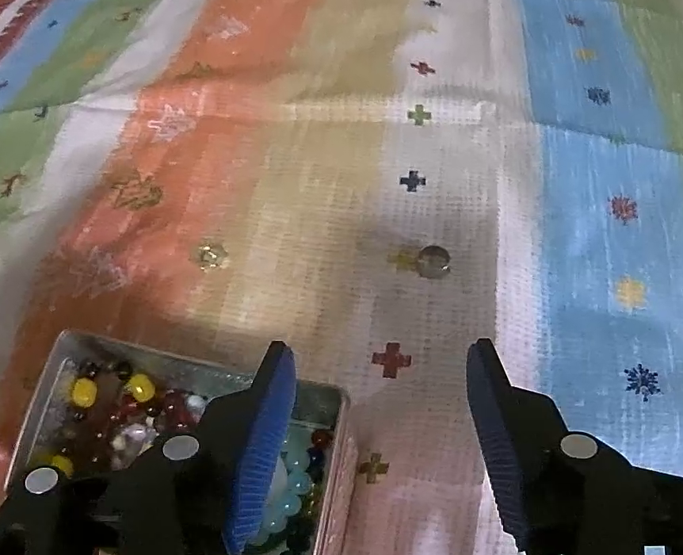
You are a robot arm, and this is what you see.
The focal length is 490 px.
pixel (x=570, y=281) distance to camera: 25.9 cm
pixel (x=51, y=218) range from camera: 31.4 cm
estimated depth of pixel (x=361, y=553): 20.0 cm
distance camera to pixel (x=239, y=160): 32.8 cm
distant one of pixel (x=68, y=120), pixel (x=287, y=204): pixel (x=68, y=120)
